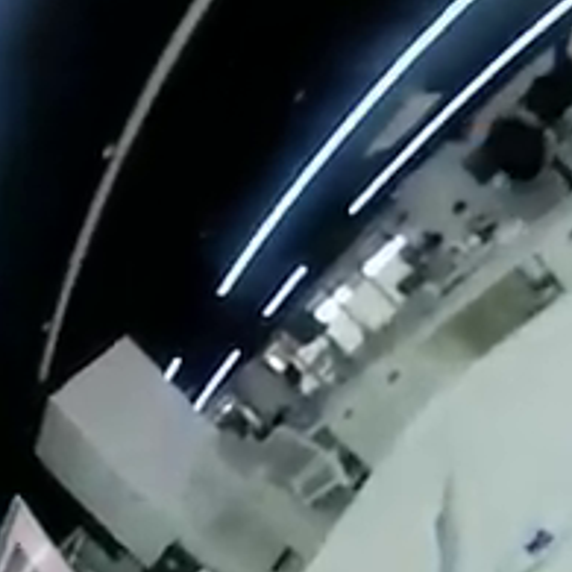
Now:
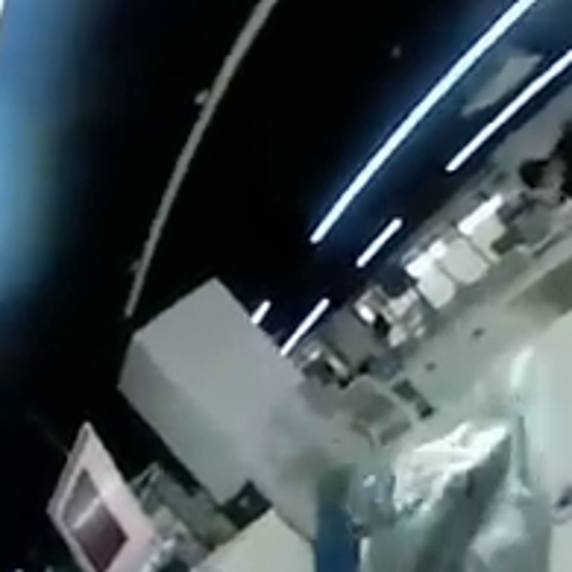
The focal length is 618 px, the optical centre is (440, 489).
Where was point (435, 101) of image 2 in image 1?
[338, 143]
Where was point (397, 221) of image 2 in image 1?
[303, 267]
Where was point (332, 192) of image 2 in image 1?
[239, 241]
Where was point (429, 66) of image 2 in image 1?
[331, 109]
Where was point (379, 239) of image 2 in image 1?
[286, 286]
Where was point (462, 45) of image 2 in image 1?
[363, 86]
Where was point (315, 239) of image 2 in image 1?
[222, 290]
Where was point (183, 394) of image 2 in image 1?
[101, 456]
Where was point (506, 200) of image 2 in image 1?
[408, 240]
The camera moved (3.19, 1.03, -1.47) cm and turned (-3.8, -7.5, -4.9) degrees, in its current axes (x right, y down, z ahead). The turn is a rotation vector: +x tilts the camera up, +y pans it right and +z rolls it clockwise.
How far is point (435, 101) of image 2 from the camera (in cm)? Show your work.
In image 1: (338, 143)
Lens distortion: too large to triangulate
Depth by eye: about 428.1 cm
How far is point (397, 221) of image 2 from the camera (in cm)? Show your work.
In image 1: (303, 267)
Lens distortion: too large to triangulate
Depth by eye: about 511.7 cm
